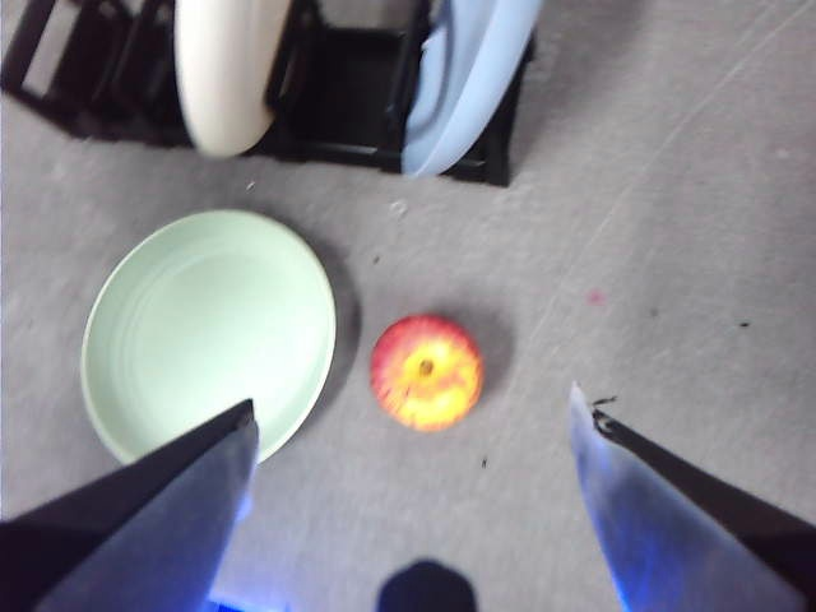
Does the green plate near (213, 318) lie left or right of the jaws?
=> Left.
Sighting down the gripper, is the apple near (426, 360) within 40 millimeters of that line?
=> Nope.
Determine if the end effector, advanced 200 millimeters along its pointing direction, would still be short of the green plate near (213, 318).
=> Yep.
460 millimeters forward along the gripper axis — would that still leave it short of the apple near (426, 360)?
=> Nope.
